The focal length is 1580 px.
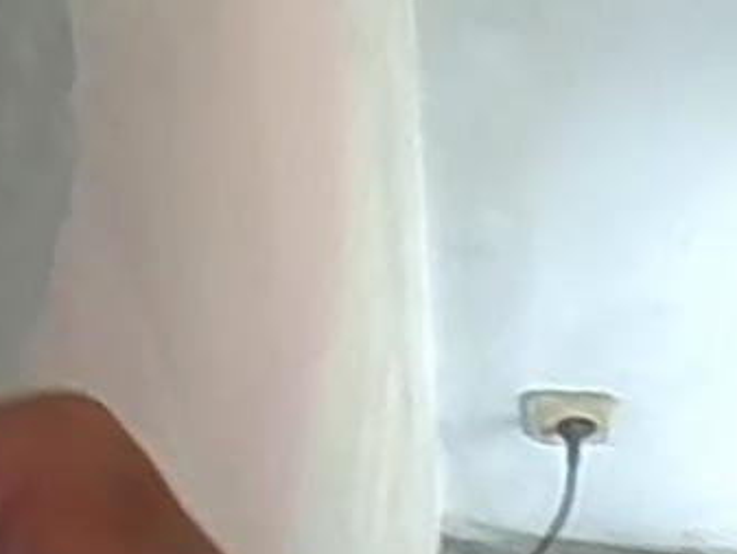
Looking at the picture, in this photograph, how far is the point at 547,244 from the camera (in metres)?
1.189

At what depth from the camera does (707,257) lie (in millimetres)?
1202

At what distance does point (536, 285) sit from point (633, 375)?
0.535 feet

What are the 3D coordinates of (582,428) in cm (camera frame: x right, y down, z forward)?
(19.3, 13.5, 141.0)

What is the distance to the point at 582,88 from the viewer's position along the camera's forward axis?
1030 mm

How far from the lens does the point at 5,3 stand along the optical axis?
1.103ft

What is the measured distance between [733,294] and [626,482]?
31.1cm

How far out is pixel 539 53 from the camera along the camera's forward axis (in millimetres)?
1008

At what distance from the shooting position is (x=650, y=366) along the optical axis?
4.379 feet

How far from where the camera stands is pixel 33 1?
0.350 meters

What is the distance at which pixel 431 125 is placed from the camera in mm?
1066

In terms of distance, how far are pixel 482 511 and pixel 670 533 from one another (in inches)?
7.56

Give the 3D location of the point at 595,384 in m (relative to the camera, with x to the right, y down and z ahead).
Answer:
(0.198, 0.093, 1.358)

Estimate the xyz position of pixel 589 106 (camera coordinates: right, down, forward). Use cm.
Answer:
(14.8, -11.3, 104.5)

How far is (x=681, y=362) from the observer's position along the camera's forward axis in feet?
4.348
